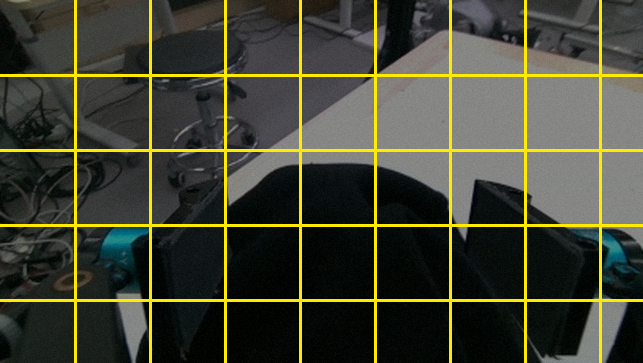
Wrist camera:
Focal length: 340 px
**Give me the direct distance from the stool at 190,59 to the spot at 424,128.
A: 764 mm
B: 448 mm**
A: 764 mm

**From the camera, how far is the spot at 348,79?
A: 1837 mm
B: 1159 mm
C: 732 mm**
A: 1837 mm

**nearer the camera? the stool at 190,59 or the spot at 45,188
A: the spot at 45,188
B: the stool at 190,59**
B: the stool at 190,59

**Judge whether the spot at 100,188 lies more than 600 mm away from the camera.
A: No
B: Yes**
B: Yes

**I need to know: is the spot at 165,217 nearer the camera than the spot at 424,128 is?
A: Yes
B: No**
B: No

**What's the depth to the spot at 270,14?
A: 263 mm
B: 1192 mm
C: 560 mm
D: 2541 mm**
D: 2541 mm

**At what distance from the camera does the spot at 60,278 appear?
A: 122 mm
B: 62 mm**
B: 62 mm

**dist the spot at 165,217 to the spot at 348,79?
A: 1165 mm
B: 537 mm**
A: 1165 mm

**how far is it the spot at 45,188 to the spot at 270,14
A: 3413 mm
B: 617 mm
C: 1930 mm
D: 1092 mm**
C: 1930 mm

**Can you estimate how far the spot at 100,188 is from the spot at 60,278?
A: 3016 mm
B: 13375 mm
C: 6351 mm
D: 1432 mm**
D: 1432 mm

